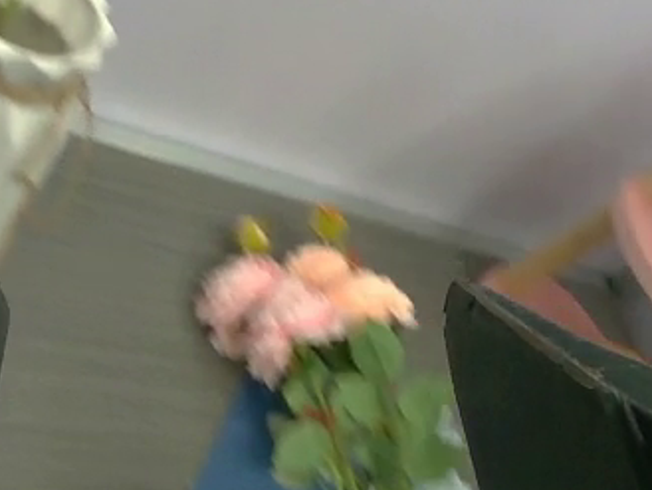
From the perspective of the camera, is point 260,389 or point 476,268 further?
point 476,268

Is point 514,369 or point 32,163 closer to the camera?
point 514,369

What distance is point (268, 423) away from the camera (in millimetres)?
563

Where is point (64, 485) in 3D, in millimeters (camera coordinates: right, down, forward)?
(-155, 142, 453)

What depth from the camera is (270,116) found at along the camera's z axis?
26.25 inches

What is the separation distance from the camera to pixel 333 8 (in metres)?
0.579

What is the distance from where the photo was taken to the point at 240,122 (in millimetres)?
666

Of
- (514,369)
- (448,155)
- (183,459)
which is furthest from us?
(448,155)

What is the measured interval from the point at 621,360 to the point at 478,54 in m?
0.573

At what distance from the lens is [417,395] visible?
1.849 feet

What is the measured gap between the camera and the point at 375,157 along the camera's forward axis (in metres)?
0.739

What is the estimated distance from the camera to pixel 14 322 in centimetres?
48.4

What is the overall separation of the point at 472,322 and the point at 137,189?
0.499 m

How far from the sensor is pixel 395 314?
56.9 centimetres

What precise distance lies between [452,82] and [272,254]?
8.33 inches

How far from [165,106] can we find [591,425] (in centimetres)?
58.2

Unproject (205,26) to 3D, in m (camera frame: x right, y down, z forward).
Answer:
(-0.091, -0.164, 0.572)

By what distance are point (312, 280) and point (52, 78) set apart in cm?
31.3

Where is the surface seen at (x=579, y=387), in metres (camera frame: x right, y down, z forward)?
(0.030, 0.017, 0.097)

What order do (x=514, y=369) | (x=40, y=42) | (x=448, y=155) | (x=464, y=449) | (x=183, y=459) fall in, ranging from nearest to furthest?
(x=514, y=369) → (x=40, y=42) → (x=183, y=459) → (x=464, y=449) → (x=448, y=155)

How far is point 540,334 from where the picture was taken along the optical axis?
0.114 m

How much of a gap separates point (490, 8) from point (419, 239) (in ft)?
0.838

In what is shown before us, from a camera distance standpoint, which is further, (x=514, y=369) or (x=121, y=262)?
(x=121, y=262)
